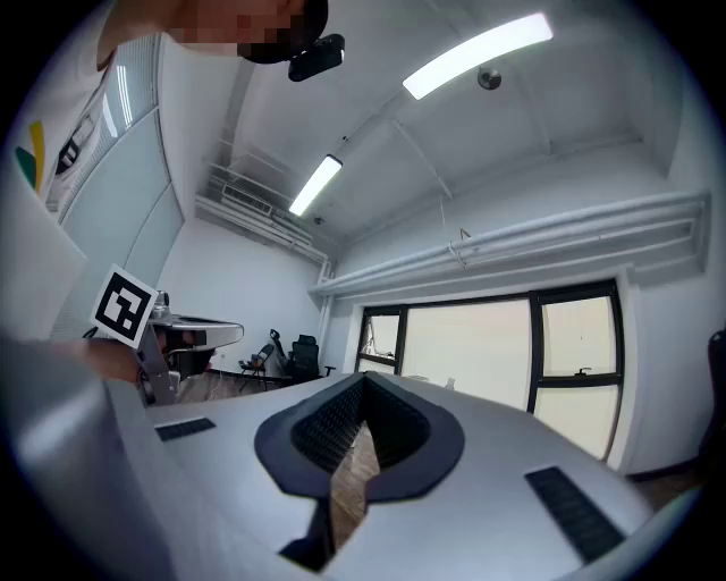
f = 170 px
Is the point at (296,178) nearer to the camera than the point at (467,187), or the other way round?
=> Should be the point at (467,187).
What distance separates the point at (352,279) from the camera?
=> Roughly 8.1ft.
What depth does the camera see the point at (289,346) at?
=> It's roughly 10.6ft from the lens.
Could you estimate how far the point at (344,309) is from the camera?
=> The camera is 10.9ft from the point at (344,309).
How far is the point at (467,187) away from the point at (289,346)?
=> ~13.2ft
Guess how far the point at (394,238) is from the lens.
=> Roughly 8.6ft.
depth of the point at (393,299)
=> Its depth is about 8.0ft.
